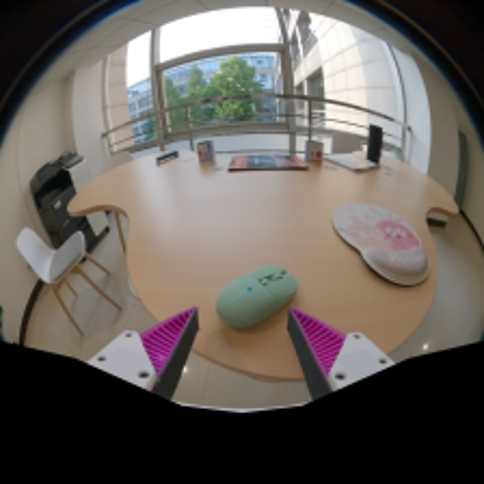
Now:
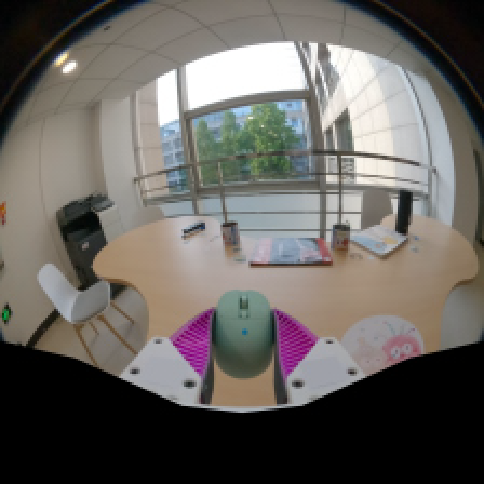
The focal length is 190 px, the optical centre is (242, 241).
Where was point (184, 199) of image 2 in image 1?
[152, 146]
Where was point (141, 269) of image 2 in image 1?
[117, 192]
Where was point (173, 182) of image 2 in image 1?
[141, 132]
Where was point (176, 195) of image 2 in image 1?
[143, 143]
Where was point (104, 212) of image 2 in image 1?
[75, 167]
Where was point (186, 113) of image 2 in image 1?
[157, 65]
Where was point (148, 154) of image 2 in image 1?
[116, 109]
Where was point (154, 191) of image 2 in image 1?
[121, 142]
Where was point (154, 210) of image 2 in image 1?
[123, 156]
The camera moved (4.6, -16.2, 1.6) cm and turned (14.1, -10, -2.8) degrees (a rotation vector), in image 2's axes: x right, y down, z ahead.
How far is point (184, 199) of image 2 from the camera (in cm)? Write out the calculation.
In image 1: (152, 146)
Lens distortion: too large to triangulate
Depth by eye ≈ 246.2 cm
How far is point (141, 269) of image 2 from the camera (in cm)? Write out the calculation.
In image 1: (117, 192)
Lens distortion: too large to triangulate
Depth by eye ≈ 70.0 cm
